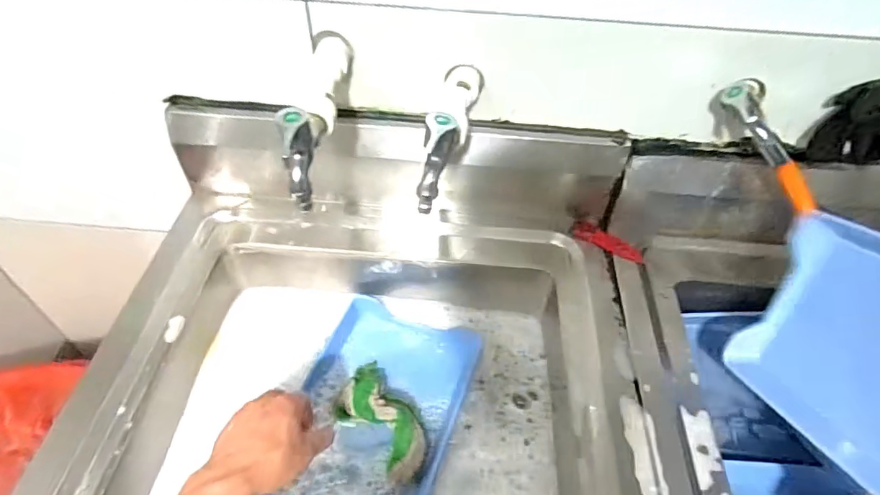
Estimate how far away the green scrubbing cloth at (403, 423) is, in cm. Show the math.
Opposite edges: (346, 384), (421, 469)
Real size ≈ 13.9 cm
Size in the image = √((421 − 346)² + (469 − 384)²) = 113 px
Focal length ≈ 510 px
Depth = focal length × real size ÷ size in the image = 510 × 13.9 ÷ 113 = 62.7 cm
